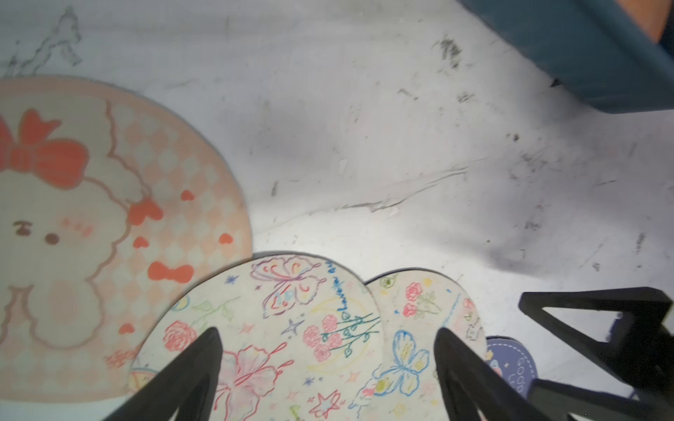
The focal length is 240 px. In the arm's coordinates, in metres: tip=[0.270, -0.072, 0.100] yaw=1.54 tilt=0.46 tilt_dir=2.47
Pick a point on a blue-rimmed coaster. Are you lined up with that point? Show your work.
Blue-rimmed coaster: pixel (509, 357)
Going straight down, the gripper lands at: (301, 269)
Offset right in the image ≈ 0.220 m
Offset up in the image ≈ -0.115 m
Image right, in the arm's axes = (cos(yaw), sin(yaw)) = (cos(1.54), sin(1.54)) = (0.031, 1.000)
Image up, in the arm's axes = (-sin(yaw), cos(yaw)) = (-1.000, 0.031)
Move = offset right × image right + offset up × image up = 0.220 × (0.031, 1.000) + (-0.115) × (-1.000, 0.031) = (0.122, 0.216) m
New position = tip + move = (0.270, -0.072) + (0.122, 0.216) = (0.392, 0.144) m
Length of the move = √(0.122² + 0.216²) = 0.248 m
Lined up (within 0.02 m)? 0.248 ≥ 0.02, so no
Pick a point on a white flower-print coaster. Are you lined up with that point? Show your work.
White flower-print coaster: pixel (293, 314)
Going straight down, the gripper lands at: (301, 269)
Offset right in the image ≈ -0.007 m
Offset up in the image ≈ -0.032 m
Image right, in the arm's axes = (cos(yaw), sin(yaw)) = (cos(1.54), sin(1.54)) = (0.031, 1.000)
Image up, in the arm's axes = (-sin(yaw), cos(yaw)) = (-1.000, 0.031)
Move = offset right × image right + offset up × image up = -0.007 × (0.031, 1.000) + (-0.032) × (-1.000, 0.031) = (0.032, -0.008) m
New position = tip + move = (0.270, -0.072) + (0.032, -0.008) = (0.302, -0.080) m
Length of the move = √(0.032² + (-0.008)²) = 0.033 m
Lined up (within 0.02 m)? 0.033 ≥ 0.02, so no
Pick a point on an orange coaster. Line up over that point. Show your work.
Orange coaster: pixel (125, 216)
Going straight down, the gripper lands at: (301, 269)
Offset right in the image ≈ -0.103 m
Offset up in the image ≈ 0.042 m
Image right, in the arm's axes = (cos(yaw), sin(yaw)) = (cos(1.54), sin(1.54)) = (0.031, 1.000)
Image up, in the arm's axes = (-sin(yaw), cos(yaw)) = (-1.000, 0.031)
Move = offset right × image right + offset up × image up = -0.103 × (0.031, 1.000) + 0.042 × (-1.000, 0.031) = (-0.045, -0.102) m
New position = tip + move = (0.270, -0.072) + (-0.045, -0.102) = (0.225, -0.174) m
Length of the move = √((-0.045)² + (-0.102)²) = 0.111 m
Lined up before the move (within 0.02 m)? 0.111 ≥ 0.02, so no
